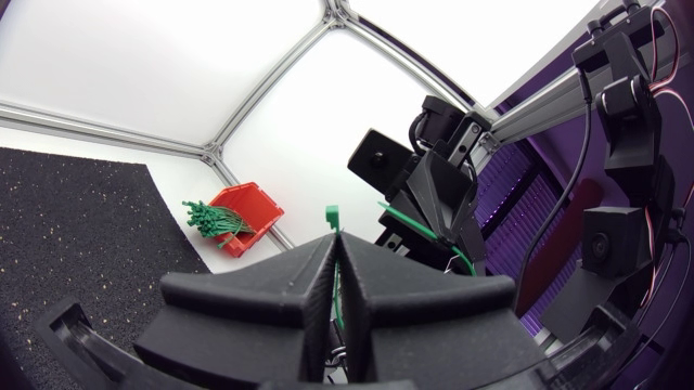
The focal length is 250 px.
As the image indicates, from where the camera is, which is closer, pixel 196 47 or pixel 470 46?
pixel 470 46

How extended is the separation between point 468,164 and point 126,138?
768 mm

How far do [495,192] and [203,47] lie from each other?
2.727m

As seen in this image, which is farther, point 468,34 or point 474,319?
point 468,34

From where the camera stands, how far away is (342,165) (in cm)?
81.1

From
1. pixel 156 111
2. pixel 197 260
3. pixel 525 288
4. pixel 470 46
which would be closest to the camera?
pixel 197 260

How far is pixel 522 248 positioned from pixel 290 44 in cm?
283.8

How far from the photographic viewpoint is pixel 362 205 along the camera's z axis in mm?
792

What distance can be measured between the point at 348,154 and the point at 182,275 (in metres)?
0.777

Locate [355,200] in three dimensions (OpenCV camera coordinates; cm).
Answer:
(6.0, 7.9, 79.7)

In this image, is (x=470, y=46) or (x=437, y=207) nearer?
(x=437, y=207)

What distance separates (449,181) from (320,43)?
865 mm

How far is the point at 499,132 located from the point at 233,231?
785mm

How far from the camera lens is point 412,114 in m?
0.773

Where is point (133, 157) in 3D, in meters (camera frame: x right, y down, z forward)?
(-0.557, -0.052, 0.505)

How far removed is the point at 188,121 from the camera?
0.711 meters

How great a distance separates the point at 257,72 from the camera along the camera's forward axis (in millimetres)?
807

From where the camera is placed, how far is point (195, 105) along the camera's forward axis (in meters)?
0.692

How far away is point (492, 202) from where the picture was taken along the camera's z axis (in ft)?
7.380

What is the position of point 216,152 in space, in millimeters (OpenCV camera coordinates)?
(-470, -96, 876)

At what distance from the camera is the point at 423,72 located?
0.753m

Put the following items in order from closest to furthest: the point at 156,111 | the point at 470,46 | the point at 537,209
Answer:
1. the point at 470,46
2. the point at 156,111
3. the point at 537,209

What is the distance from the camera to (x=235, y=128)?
89.3cm
